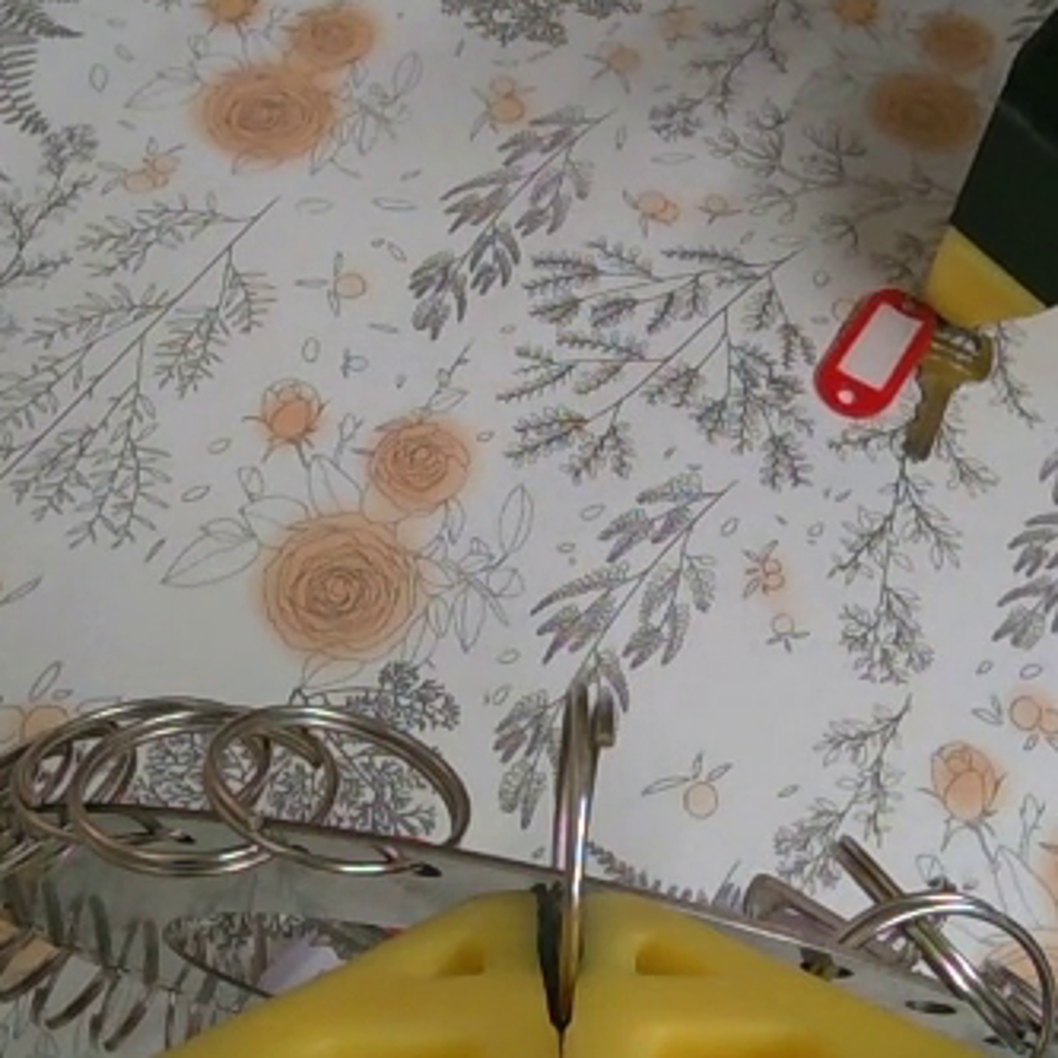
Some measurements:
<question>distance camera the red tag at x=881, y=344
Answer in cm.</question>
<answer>roughly 36.4 centimetres</answer>
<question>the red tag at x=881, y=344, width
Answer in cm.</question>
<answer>roughly 2.3 centimetres</answer>
